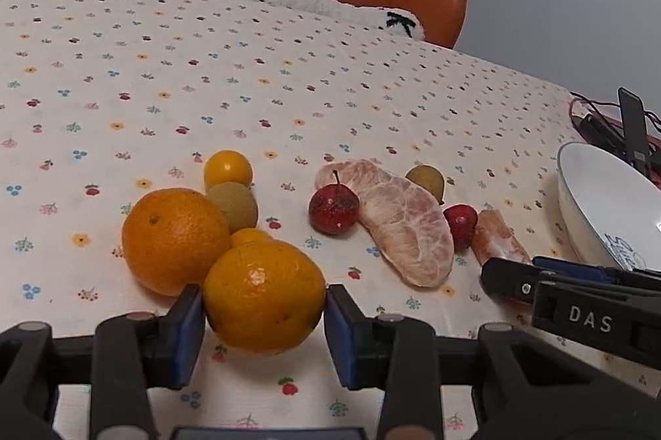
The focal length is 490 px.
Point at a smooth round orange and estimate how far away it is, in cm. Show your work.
Location: (175, 234)
Opposite edges: (138, 281), (204, 197)
Size in the image = sqrt((204 - 138)^2 + (281 - 197)^2) = 107 px
Actual size ≈ 4.0 cm
Distance from the camera = focal length * actual size / size in the image = 490 * 4.0 / 107 = 18.3 cm
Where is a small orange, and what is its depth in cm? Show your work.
Location: (227, 165)
Opposite edges: (204, 169), (251, 168)
Size in the image = sqrt((251 - 204)^2 + (169 - 168)^2) = 47 px
Actual size ≈ 2.3 cm
Distance from the camera = focal length * actual size / size in the image = 490 * 2.3 / 47 = 24.0 cm
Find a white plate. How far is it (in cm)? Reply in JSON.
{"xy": [619, 219], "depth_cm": 34.6}
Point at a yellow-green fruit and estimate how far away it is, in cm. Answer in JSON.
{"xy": [234, 198], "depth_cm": 21.3}
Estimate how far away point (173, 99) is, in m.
0.299
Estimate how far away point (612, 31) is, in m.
0.975
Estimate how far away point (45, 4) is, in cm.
35.7
